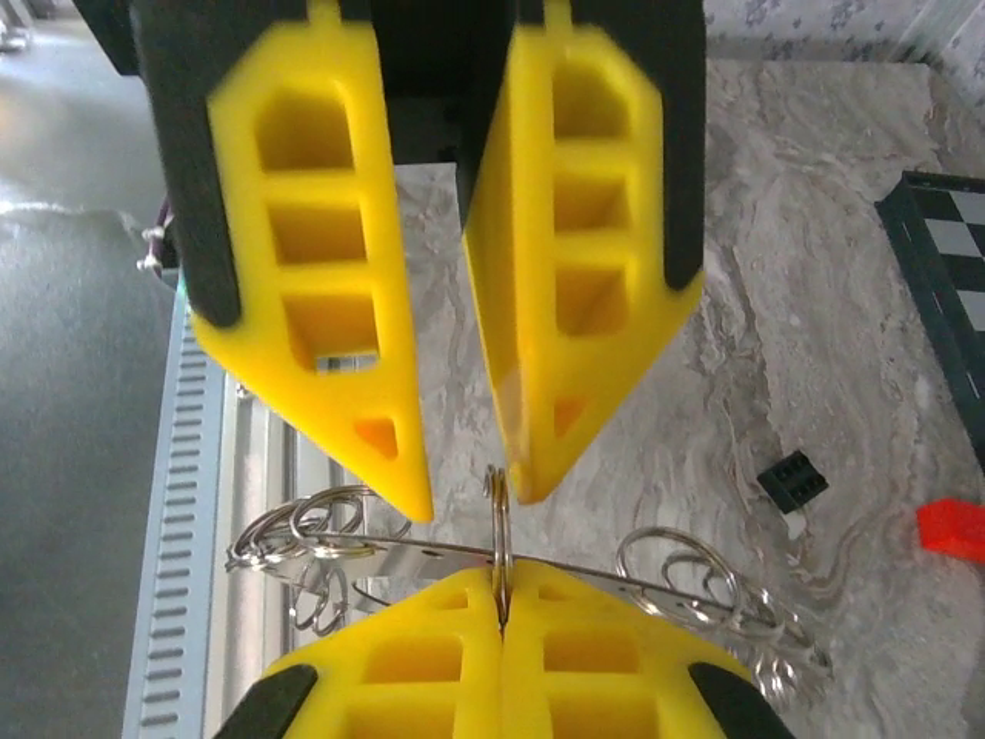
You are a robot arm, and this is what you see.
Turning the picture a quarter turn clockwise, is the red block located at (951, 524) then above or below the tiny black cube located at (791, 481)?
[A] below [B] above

A

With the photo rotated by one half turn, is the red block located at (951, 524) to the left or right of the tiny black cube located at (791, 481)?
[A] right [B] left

B

